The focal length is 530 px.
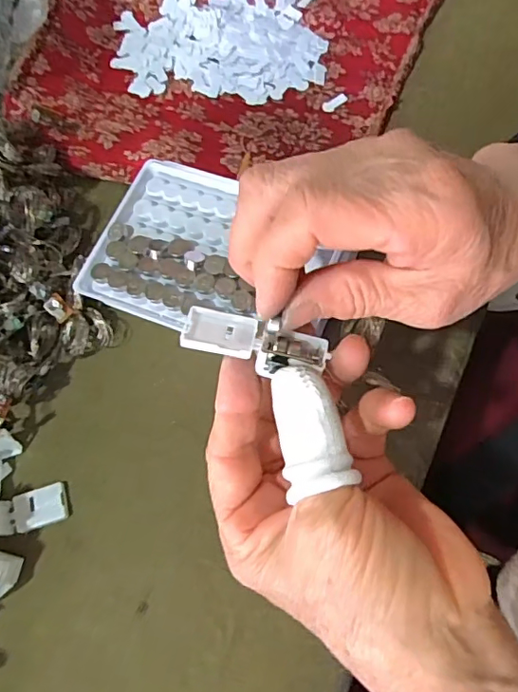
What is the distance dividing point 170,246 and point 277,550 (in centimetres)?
17.2

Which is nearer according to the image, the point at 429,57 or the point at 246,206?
the point at 246,206

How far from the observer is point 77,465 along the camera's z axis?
28.7 cm

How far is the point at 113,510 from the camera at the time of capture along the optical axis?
0.28 m

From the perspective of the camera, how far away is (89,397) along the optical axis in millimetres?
303

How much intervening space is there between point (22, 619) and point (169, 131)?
0.977ft

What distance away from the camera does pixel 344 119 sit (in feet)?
1.14

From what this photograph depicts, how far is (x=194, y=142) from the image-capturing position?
1.140 ft

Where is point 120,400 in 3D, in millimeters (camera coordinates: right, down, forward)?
(-79, 31, 301)

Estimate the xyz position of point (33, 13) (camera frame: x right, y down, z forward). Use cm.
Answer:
(-16.0, -23.5, 37.3)

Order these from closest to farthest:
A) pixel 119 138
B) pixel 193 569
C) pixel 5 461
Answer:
pixel 193 569
pixel 5 461
pixel 119 138

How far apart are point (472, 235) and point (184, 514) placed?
0.19 metres

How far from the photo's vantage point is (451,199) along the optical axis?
160mm

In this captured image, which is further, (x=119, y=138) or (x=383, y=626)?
(x=119, y=138)

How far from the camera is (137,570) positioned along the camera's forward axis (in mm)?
265

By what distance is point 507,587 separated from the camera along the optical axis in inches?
10.63

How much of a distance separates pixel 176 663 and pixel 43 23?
418 mm

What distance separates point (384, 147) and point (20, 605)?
0.27m

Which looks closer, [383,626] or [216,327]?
[383,626]

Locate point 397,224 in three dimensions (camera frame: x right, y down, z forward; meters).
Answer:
(0.043, -0.037, 0.162)

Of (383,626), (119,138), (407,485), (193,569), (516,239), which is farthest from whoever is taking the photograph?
(119,138)

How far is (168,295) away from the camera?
27.8cm

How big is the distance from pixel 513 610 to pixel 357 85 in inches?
12.91
